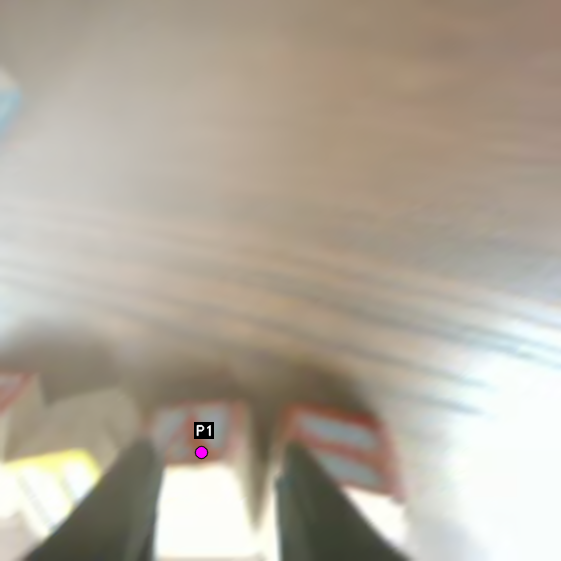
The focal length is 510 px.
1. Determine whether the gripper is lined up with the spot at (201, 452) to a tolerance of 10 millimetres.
no
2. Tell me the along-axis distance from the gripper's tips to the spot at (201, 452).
about 25 millimetres
